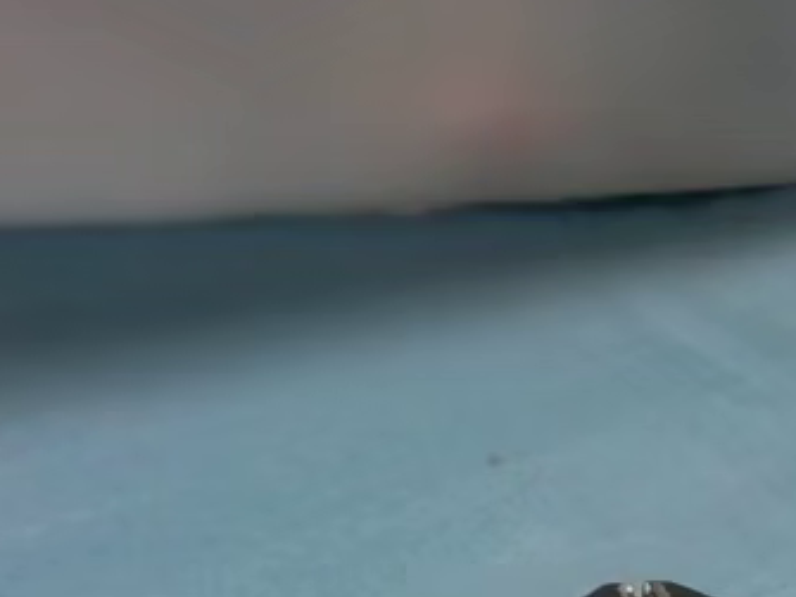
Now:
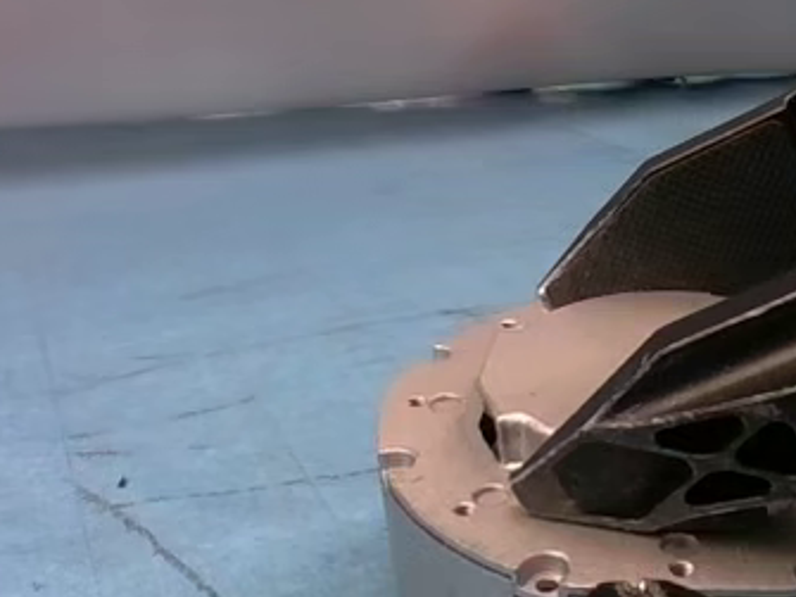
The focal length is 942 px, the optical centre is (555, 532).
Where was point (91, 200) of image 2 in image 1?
[106, 478]
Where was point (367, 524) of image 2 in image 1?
out of view
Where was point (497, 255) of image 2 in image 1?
out of view
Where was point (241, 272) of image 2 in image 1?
out of view
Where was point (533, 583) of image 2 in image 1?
out of view
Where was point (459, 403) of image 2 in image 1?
out of view
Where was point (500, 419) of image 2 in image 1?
out of view
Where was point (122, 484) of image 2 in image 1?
out of view
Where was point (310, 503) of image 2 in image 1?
out of view
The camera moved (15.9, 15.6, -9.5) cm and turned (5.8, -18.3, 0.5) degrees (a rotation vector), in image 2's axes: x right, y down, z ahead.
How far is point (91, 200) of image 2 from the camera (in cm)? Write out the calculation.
In image 1: (106, 478)
Lens distortion: small
Without the rotation = (106, 478) rotated by (-5.8, 18.3, -0.5) degrees = (437, 577)
Disparity in y = 577 − 200 = 377 px
Pixels from centre = 577 − 532 = 45 px
Depth = (focal length × move down − pixels from centre × move ahead) ÷ disparity = (942 × 15.6 − 45 × (-9.5)) ÷ 377 = (14695.2 − (-427.5)) ÷ 377 = 15122.7 ÷ 377 = 40.1 cm
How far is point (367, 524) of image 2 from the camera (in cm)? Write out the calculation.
In image 1: out of view, so can't triangulate
Estimated depth ≈ 19.2 cm
